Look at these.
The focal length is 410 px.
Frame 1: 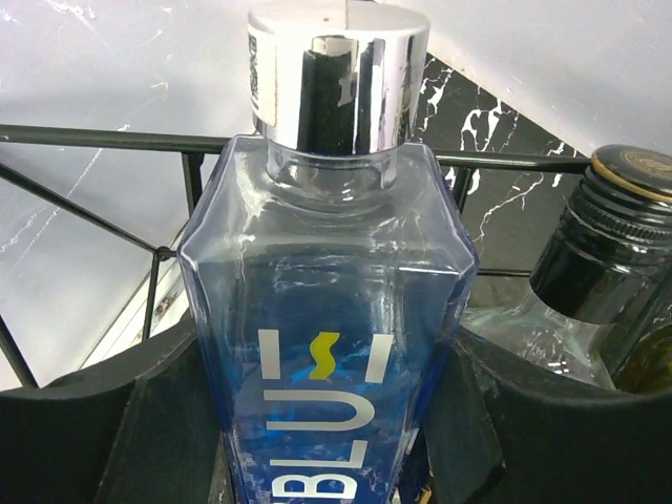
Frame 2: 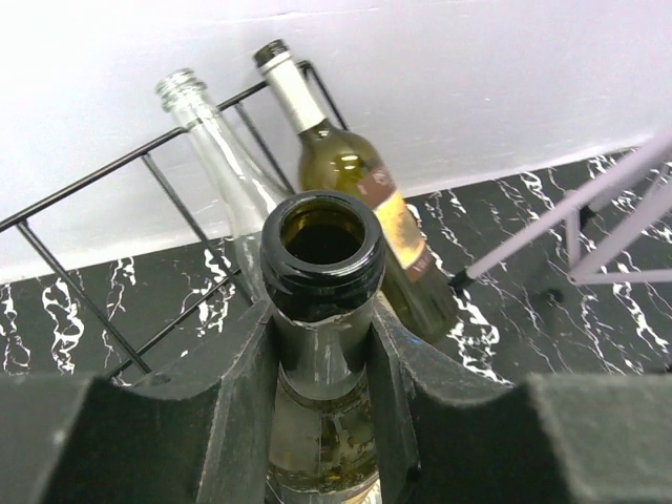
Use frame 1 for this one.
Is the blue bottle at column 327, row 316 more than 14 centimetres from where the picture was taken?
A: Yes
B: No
B
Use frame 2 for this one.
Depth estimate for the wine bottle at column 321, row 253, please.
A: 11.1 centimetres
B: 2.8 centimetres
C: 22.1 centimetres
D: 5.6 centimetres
A
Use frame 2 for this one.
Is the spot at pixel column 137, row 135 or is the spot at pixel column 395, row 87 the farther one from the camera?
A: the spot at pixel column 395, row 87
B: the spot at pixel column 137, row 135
A
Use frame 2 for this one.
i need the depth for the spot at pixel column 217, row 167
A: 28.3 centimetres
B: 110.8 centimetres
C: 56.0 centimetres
A
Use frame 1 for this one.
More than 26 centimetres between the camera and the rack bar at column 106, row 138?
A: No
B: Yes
A
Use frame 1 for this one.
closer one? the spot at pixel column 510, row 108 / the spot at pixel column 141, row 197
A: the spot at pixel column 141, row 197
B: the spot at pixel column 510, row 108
A
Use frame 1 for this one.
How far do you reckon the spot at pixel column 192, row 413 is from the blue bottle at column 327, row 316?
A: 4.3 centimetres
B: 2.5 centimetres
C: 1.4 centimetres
A
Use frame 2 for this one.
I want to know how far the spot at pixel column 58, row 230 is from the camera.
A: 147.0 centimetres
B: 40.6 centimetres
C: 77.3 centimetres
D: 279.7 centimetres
B
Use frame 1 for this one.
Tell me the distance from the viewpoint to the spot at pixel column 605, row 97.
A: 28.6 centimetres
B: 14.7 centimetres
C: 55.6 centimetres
A
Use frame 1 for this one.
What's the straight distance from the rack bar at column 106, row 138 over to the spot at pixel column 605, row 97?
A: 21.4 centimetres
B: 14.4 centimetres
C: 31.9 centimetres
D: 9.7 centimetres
C
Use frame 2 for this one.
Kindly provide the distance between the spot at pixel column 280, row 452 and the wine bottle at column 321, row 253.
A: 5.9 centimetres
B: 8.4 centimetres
B
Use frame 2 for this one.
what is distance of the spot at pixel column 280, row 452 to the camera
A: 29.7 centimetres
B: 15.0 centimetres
B
